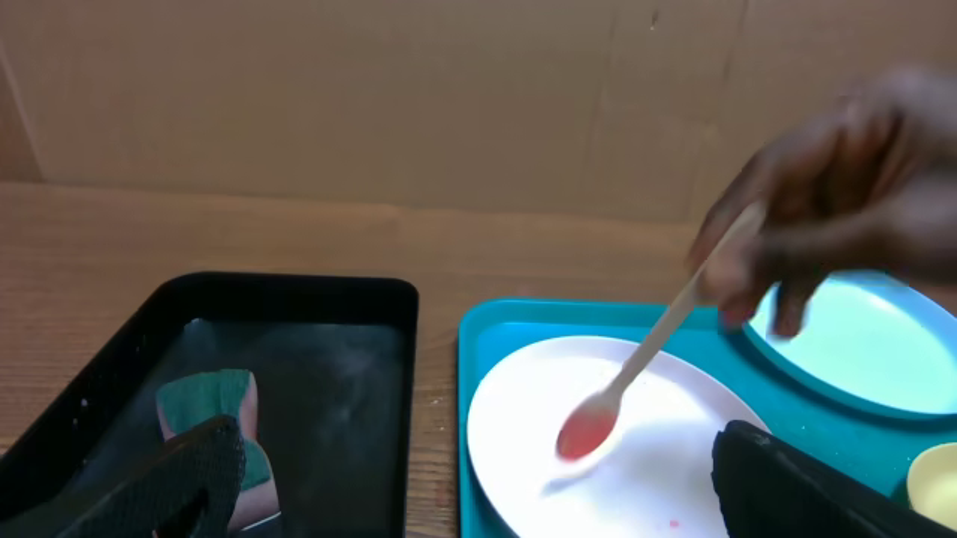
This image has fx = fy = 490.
If a marble started at the white plate at 636,492 and rolled straight toward the left edge of the photo, would it cross the photo's centre line?
=> Yes
Cropping away the half of the image with the part of the overhanging pale blue plate at 872,351, which half would be kept, left or right?
=> Left
A hand reaching in from which edge of the photo is more likely to knock the overhanging pale blue plate at 872,351, left or right?
=> Right
